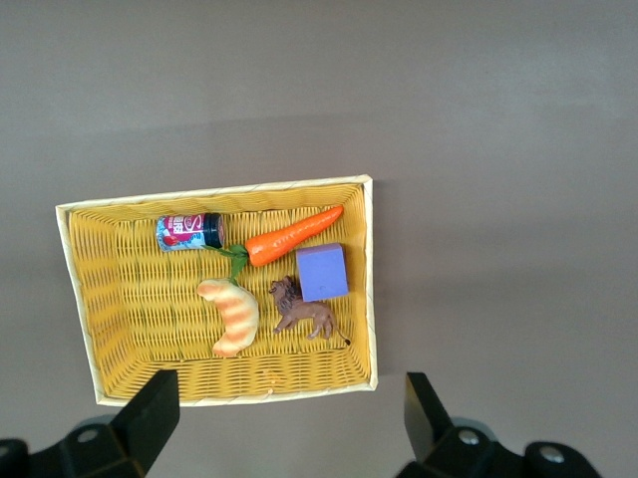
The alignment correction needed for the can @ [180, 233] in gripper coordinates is 166 millimetres left and 30 millimetres up.
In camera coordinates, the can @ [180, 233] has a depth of 492 millimetres.
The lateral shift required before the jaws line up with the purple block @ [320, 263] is 13 millimetres right.
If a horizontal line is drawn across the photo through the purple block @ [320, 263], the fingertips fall below it.
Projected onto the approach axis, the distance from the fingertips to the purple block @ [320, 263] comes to 332 millimetres.
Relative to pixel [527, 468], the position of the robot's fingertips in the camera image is higher.
